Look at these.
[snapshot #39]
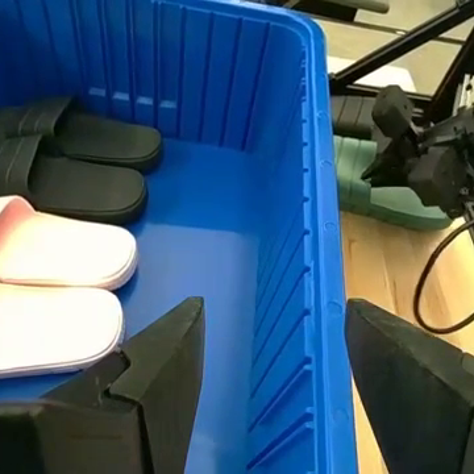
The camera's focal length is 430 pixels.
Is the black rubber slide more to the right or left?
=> left
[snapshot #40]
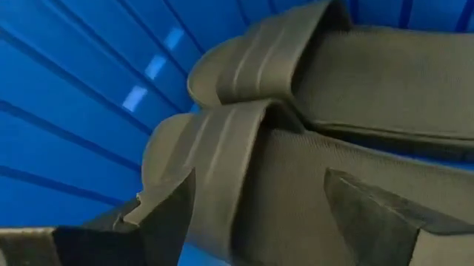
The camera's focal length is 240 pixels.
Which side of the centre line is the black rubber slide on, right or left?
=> right
